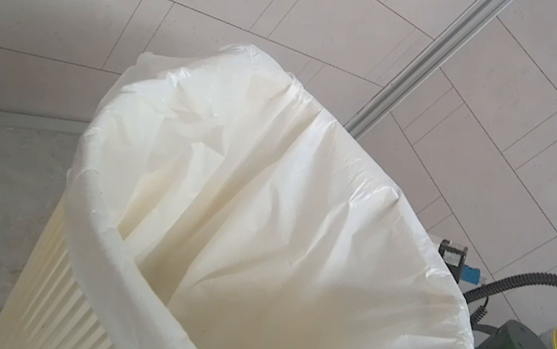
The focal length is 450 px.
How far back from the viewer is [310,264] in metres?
0.385

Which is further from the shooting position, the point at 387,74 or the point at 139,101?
the point at 387,74

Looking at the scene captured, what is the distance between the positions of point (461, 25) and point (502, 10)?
75mm

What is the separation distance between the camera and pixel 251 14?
0.598 m

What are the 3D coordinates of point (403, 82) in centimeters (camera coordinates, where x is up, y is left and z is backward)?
(17.7, -25.6, -88.8)

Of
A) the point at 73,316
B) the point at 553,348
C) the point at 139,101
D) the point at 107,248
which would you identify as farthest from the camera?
the point at 553,348

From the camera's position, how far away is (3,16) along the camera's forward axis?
47.1 cm

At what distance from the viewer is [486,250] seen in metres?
0.805

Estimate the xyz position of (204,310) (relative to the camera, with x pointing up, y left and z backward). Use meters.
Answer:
(-0.115, 0.067, -0.423)

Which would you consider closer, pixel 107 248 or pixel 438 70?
pixel 107 248

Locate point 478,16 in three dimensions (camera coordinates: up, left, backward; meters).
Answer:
(0.273, -0.371, -0.786)

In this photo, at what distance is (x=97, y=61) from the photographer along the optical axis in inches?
22.19

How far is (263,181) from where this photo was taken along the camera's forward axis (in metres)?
0.380

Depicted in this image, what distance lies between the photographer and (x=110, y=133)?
211 mm

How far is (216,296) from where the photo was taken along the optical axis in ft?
1.372

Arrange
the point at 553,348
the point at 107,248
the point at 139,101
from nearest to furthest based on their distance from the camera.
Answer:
the point at 107,248, the point at 139,101, the point at 553,348

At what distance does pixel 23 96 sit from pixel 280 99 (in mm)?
378

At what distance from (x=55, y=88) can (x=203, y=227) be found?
30.0 centimetres

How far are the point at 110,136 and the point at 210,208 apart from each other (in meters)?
0.185

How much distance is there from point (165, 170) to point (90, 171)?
13.9 centimetres

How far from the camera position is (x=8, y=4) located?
0.463 meters

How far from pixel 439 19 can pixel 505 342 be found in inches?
21.92
